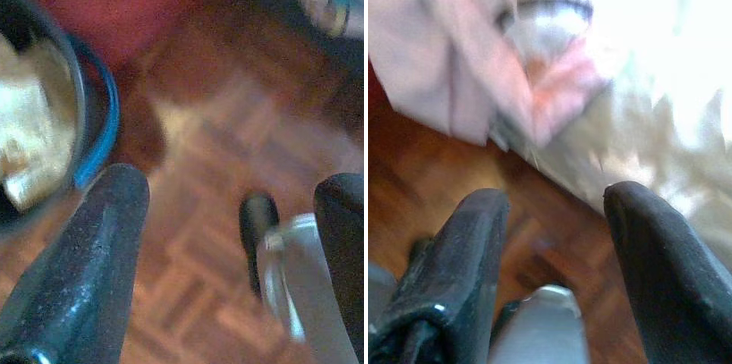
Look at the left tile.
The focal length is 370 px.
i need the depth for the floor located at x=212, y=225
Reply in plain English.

About 648 millimetres from the camera.

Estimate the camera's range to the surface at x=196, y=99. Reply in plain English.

Estimated at 644 millimetres.

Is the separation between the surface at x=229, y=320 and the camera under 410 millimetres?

nope

